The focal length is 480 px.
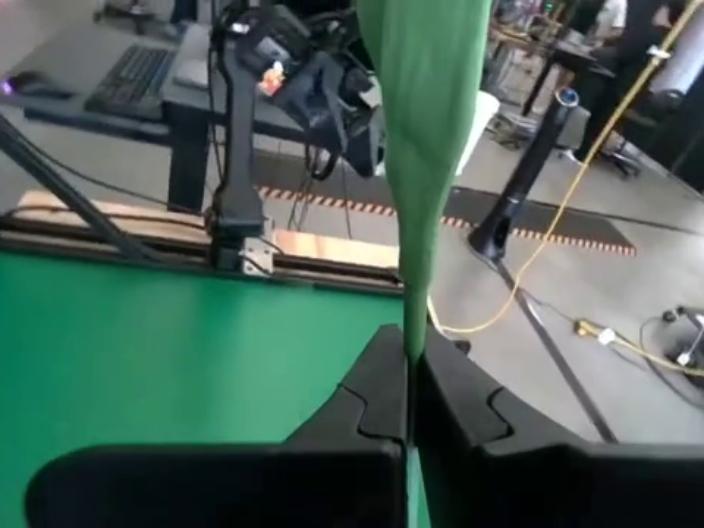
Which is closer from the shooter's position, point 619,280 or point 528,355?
point 528,355

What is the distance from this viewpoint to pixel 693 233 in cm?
469.7

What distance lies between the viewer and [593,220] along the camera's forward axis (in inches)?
165.95

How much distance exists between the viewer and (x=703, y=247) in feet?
14.694

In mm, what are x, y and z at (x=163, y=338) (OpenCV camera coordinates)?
(-285, 112, 720)

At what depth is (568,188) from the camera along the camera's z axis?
15.057 feet

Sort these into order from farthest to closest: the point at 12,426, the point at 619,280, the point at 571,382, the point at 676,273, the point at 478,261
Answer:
the point at 676,273
the point at 619,280
the point at 478,261
the point at 571,382
the point at 12,426

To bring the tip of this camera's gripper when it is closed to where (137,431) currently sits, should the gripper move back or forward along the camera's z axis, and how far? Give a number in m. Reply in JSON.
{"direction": "forward", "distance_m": 0.485}

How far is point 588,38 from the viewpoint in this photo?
434.3 cm

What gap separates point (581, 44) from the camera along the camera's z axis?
433.1 centimetres

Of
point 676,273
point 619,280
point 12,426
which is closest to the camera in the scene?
point 12,426

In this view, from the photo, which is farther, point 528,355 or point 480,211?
point 480,211

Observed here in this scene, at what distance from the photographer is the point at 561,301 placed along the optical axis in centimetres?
298.7

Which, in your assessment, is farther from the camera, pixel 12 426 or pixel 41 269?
pixel 41 269

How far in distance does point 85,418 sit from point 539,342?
2.414 metres

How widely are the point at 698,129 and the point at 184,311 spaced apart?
6.181m

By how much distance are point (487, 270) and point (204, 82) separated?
2.282 meters

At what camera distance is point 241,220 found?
2.620 feet

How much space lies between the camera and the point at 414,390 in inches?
3.39

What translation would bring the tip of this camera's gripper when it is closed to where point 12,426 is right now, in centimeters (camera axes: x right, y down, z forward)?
(-41.0, 17.0, 44.6)

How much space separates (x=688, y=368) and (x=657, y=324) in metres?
0.395

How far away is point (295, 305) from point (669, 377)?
2.719 meters

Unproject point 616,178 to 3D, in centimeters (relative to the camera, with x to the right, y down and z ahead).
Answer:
(298.8, -96.8, 525.9)

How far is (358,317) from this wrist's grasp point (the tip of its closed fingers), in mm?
786

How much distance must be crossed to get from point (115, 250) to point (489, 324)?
2123 mm

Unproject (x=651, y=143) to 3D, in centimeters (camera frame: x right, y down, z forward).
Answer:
(355.2, -143.3, 549.8)

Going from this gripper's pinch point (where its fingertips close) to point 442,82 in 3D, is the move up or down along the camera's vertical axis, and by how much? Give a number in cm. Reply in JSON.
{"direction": "up", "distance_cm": 4.9}
